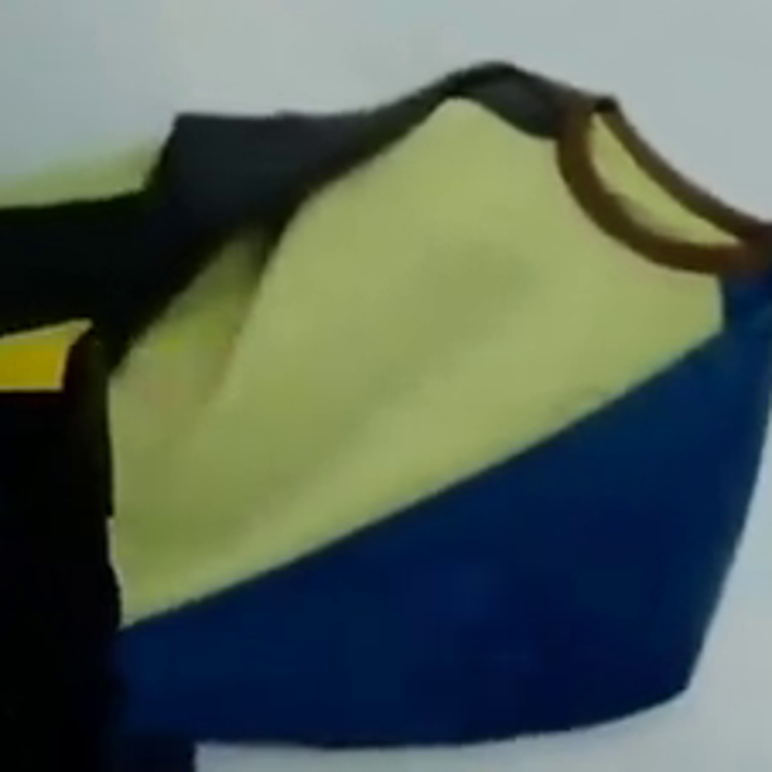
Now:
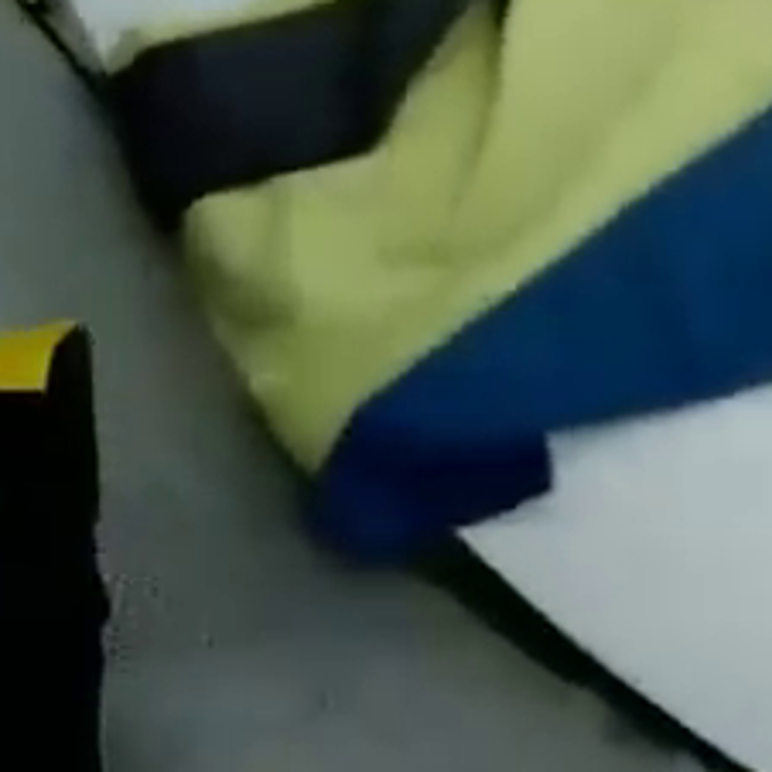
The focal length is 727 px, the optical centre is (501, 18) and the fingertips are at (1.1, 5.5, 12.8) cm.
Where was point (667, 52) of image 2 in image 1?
[459, 335]
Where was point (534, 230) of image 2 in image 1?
[260, 523]
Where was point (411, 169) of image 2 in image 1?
[129, 423]
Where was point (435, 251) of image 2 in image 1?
[133, 521]
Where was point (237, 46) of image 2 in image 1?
out of view
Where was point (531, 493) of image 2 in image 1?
out of view
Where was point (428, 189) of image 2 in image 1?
[141, 450]
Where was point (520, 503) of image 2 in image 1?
out of view
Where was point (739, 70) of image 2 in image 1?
[545, 369]
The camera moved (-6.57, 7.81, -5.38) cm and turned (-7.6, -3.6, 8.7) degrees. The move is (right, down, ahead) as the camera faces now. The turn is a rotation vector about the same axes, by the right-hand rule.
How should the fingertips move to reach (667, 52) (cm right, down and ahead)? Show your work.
Match in image 1: (459, 335)
Lens distortion: too large to triangulate
Depth ≈ 33.9 cm
Right of the camera ≈ 7.9 cm
Down from the camera ≈ 1.7 cm
From the fingertips = (right, down, depth) − fingertips = (7.9, 1.7, 33.9) − (1.1, 5.5, 12.8) = (6.8, -3.8, 21.1) cm
Between the fingers? no
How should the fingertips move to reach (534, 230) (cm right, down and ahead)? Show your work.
Match in image 1: (260, 523)
Lens distortion: too large to triangulate
Depth ≈ 25.4 cm
Right of the camera ≈ 1.2 cm
Down from the camera ≈ 7.7 cm
From the fingertips = (right, down, depth) − fingertips = (1.2, 7.7, 25.4) − (1.1, 5.5, 12.8) = (0.1, 2.2, 12.6) cm
Between the fingers? no
